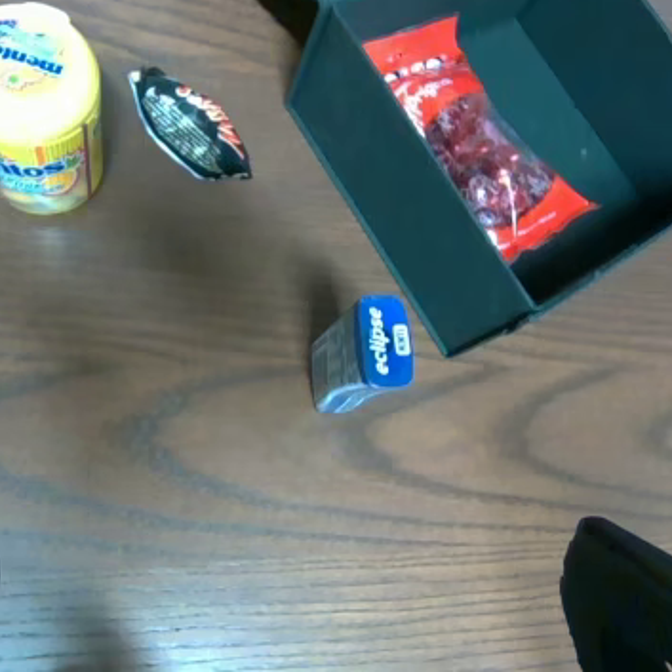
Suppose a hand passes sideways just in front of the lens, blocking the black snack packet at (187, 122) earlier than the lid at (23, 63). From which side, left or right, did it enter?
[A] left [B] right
[B]

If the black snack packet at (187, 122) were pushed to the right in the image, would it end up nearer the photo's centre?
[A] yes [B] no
[A]

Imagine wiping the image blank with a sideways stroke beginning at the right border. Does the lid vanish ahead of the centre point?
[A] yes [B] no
[B]

